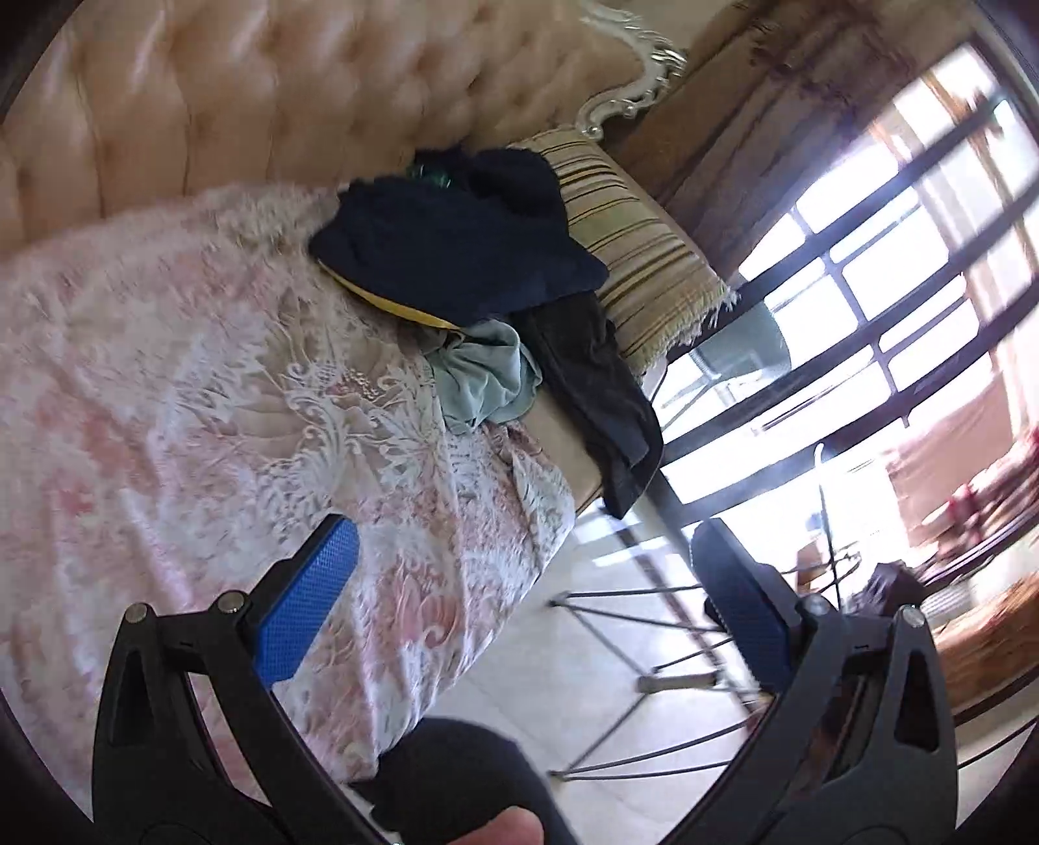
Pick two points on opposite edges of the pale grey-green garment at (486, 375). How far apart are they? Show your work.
Real size ≈ 11.7 cm
Edge pixels: (471, 327), (501, 423)
Size in the image = √((501 - 471)² + (423 - 327)²) = 101 px
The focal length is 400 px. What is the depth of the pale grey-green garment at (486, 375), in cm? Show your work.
Depth = focal length · real size / size in the image = 400 · 11.7 / 101 = 46.3 cm
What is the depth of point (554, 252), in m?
0.516
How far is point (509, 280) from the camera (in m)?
0.463
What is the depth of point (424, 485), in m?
0.352
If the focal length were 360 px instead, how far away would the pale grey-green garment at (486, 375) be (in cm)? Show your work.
Depth = focal length · real size / size in the image = 360 · 11.7 / 101 = 41.7 cm
